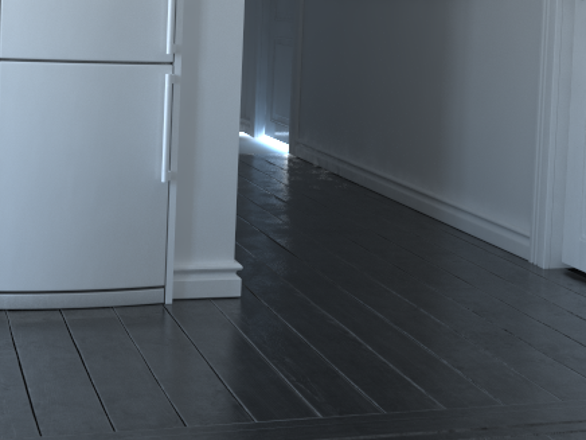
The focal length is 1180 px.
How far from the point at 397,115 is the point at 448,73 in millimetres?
655

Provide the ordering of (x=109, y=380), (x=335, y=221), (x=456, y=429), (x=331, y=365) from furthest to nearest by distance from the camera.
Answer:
(x=335, y=221) → (x=331, y=365) → (x=109, y=380) → (x=456, y=429)

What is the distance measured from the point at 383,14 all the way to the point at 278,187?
1.12 m

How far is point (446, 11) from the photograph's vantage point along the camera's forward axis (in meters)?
5.71

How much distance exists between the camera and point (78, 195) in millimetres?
3895

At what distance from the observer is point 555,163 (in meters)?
4.82

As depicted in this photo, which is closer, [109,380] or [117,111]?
[109,380]

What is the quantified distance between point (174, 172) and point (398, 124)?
253 cm

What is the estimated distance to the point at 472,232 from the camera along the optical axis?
216 inches

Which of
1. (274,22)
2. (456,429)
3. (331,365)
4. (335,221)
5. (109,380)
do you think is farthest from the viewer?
(274,22)

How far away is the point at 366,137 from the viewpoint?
22.2ft

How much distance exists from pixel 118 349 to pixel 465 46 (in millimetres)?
2653

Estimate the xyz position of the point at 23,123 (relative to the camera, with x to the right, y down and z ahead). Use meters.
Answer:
(-0.87, -0.31, 3.81)

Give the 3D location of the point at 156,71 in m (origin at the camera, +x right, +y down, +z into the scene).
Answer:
(-0.45, -0.49, 3.91)

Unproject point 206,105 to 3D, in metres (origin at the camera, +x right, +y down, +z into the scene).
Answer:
(-0.30, -0.39, 4.07)

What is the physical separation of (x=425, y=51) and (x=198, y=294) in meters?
2.33

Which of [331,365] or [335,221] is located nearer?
[331,365]

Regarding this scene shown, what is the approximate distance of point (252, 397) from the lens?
321 cm

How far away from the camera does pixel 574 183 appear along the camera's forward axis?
4785 millimetres

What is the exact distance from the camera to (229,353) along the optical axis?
358 cm

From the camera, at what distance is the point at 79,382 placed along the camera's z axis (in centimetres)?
326

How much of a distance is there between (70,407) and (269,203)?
3.08 meters

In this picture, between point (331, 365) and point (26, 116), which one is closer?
point (331, 365)
